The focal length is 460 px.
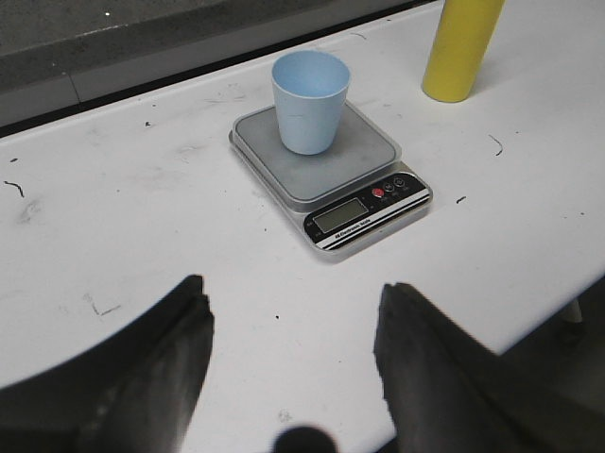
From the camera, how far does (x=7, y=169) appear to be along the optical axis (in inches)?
19.77

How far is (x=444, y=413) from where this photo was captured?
0.272 feet

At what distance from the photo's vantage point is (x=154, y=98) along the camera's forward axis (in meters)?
0.591

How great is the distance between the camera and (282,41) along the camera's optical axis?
678mm

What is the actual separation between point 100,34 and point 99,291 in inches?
11.29

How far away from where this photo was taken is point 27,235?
1.469 feet

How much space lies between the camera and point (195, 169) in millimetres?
513

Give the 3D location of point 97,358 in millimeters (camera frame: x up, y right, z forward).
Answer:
(-25, -34, 77)

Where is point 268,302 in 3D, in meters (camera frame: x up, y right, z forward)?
(-0.086, -0.030, 0.409)

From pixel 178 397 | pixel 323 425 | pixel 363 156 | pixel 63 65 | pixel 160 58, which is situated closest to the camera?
pixel 178 397

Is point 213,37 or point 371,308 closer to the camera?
point 371,308

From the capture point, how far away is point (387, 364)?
0.113 m

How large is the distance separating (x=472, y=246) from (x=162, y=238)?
30.3 centimetres

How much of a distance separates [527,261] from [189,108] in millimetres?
420

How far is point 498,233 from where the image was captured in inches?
18.50

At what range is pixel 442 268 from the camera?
440 mm

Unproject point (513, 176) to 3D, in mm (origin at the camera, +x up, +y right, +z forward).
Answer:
(32, 236, 524)

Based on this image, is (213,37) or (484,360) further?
(213,37)

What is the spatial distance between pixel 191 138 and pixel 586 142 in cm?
47.5

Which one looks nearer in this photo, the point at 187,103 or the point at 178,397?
the point at 178,397

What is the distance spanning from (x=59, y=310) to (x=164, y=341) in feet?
1.207

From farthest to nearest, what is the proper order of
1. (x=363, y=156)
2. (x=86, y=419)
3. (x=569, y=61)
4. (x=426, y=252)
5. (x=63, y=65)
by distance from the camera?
(x=569, y=61), (x=63, y=65), (x=363, y=156), (x=426, y=252), (x=86, y=419)
